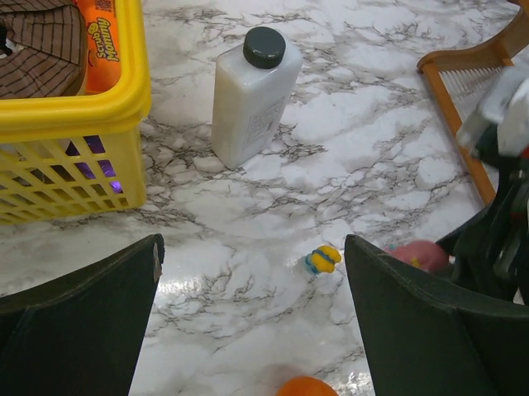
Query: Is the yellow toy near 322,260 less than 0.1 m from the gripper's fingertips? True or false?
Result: False
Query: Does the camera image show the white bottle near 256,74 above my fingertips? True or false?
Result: True
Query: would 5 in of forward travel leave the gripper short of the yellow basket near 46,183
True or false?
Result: False
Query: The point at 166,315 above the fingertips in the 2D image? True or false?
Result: False
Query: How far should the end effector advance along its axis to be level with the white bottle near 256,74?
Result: 18.1 cm
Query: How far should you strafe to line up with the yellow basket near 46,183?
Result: Left 16.9 cm
